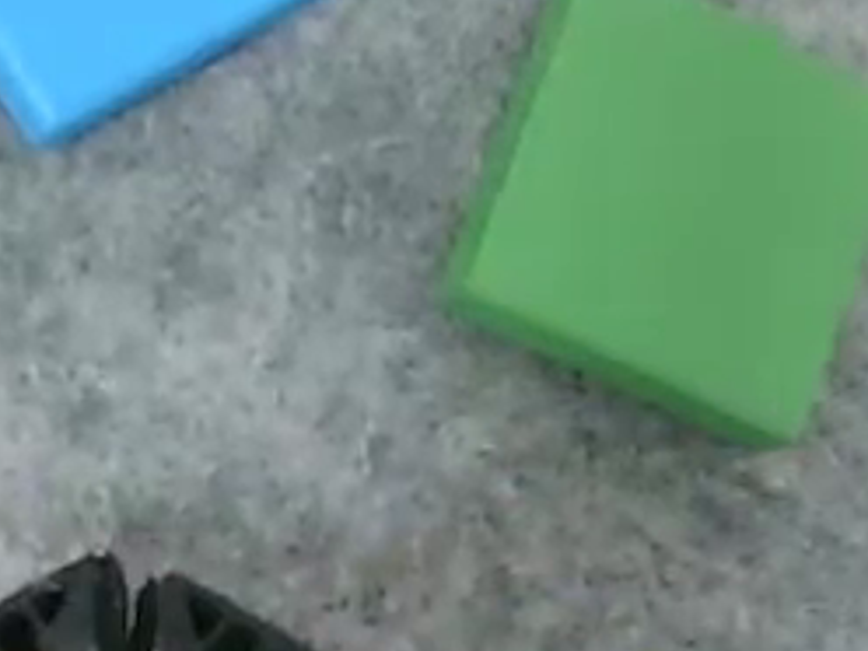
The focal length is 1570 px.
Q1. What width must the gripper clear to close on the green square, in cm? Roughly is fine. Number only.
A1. 4

